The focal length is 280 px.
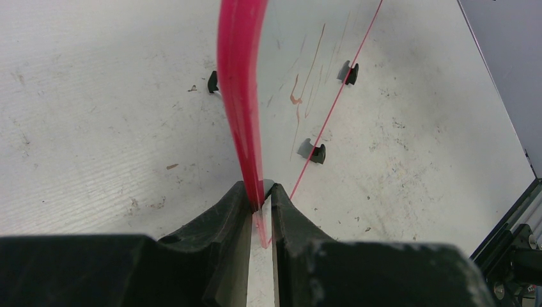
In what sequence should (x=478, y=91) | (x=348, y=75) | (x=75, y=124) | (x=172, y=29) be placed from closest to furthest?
(x=75, y=124)
(x=172, y=29)
(x=348, y=75)
(x=478, y=91)

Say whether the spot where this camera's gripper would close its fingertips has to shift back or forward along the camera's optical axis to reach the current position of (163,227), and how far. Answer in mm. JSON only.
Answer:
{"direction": "forward", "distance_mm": 128}

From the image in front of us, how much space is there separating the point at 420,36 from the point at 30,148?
2.030ft

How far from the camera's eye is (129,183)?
0.888 ft

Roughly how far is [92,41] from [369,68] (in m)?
0.383

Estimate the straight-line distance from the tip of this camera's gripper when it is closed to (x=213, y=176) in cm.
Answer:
16.9

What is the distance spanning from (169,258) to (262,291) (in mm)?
300

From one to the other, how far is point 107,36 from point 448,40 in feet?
2.043

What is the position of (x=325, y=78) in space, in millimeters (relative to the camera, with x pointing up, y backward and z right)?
(114, -405, 82)

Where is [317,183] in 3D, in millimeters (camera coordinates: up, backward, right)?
(-36, -367, 64)

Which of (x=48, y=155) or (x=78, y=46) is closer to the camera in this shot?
(x=48, y=155)

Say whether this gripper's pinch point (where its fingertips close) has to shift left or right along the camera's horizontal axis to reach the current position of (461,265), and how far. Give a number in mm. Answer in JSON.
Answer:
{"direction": "right", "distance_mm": 28}

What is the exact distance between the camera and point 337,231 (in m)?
0.367

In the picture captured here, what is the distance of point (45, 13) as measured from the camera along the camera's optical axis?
0.872 ft

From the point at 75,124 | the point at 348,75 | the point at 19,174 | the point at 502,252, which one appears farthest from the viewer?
the point at 502,252

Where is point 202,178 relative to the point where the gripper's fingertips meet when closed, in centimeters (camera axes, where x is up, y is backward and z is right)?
(-0.6, -15.4, -6.8)

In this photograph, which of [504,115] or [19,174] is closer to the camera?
[19,174]

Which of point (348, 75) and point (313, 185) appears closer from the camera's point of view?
point (313, 185)

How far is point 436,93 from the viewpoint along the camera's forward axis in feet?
1.700

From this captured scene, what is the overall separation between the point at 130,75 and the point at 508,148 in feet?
2.434

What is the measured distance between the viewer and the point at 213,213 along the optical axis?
9.8 cm

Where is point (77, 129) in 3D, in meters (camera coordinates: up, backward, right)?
(0.026, -0.260, -0.183)

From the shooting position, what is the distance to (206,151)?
1.016 ft

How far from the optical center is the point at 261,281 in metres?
0.311

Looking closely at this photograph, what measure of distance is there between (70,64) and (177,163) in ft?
0.457

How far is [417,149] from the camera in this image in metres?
0.466

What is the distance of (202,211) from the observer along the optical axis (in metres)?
0.297
